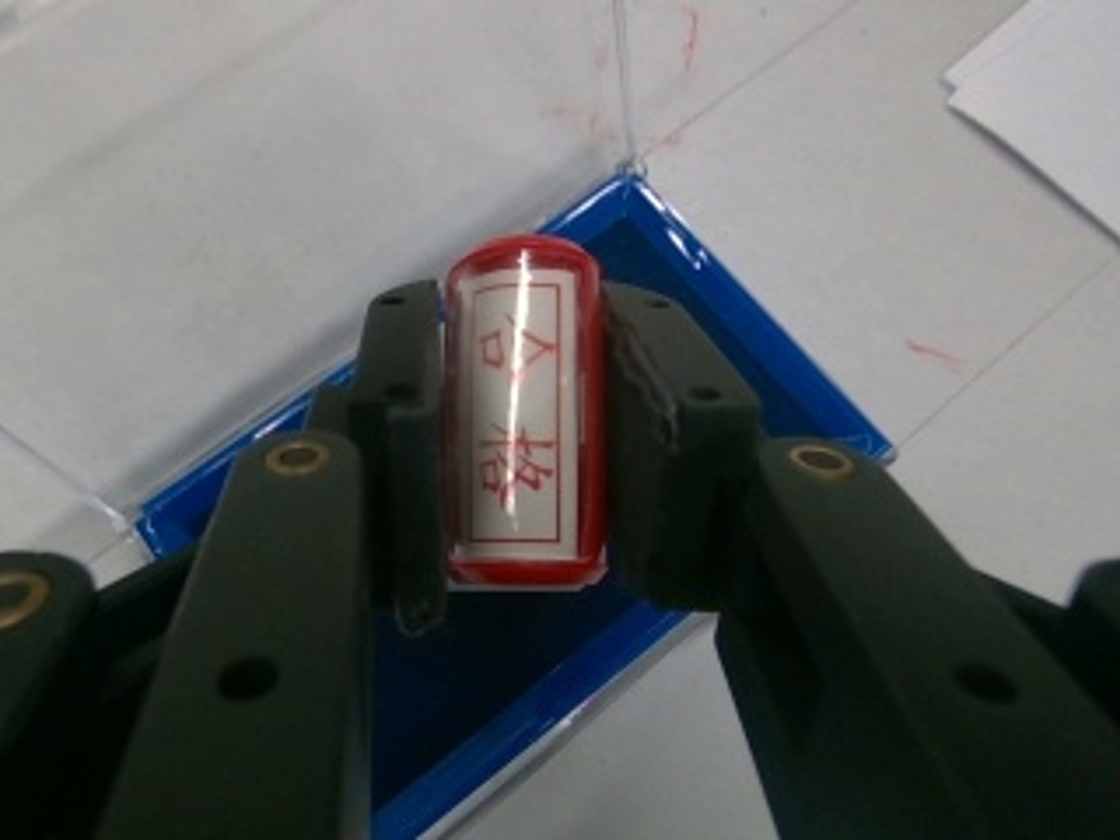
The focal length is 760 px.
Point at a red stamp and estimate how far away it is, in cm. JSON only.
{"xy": [523, 421], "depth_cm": 10.1}
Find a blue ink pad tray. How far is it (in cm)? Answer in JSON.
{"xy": [775, 376], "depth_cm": 15.9}
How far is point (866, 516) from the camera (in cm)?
7.1
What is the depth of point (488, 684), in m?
0.145
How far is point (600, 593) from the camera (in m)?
0.148
